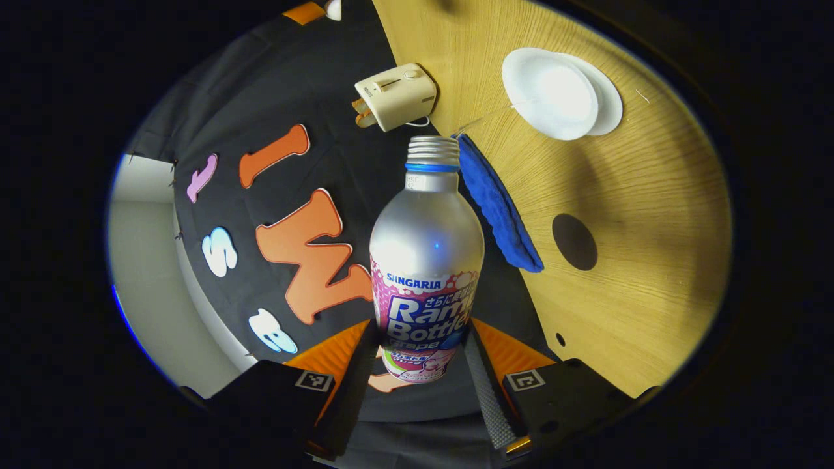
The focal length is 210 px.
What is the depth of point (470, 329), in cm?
12.0
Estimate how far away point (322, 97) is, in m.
0.459
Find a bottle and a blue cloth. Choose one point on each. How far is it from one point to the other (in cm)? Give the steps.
Bottle: at (427, 235), depth ≈ 8.4 cm
Blue cloth: at (485, 184), depth ≈ 35.3 cm
Gap in the image plane ≈ 16.2 cm
Depth gap = 35.3 − 8.4 = 26.9 cm
Distance = √(gap in the image plane² + depth gap²) = √(16.2² + 26.9²) = 31.4 cm
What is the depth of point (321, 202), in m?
0.483
